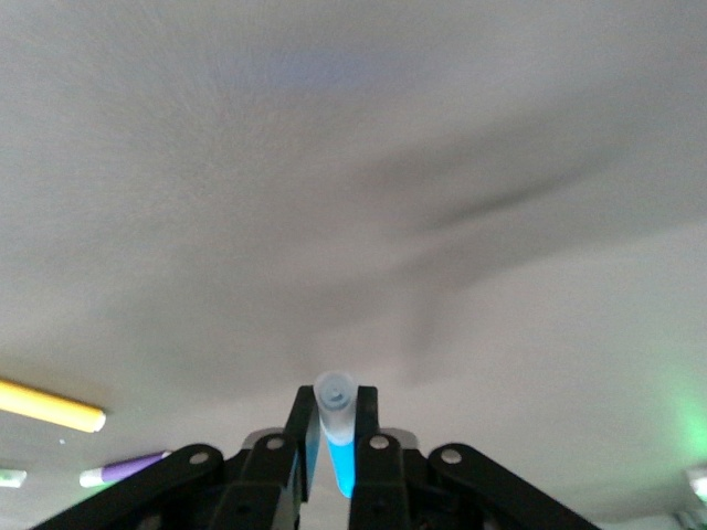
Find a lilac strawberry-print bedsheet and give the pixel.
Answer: I can't answer that: there isn't a lilac strawberry-print bedsheet in the photo.
Looking at this photo, is point (252, 387) farther from the camera than point (92, 91)? Write 1 for yes and 0 for no.
Answer: 1
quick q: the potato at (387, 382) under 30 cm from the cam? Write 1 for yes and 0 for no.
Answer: The camera can't see the potato from here.
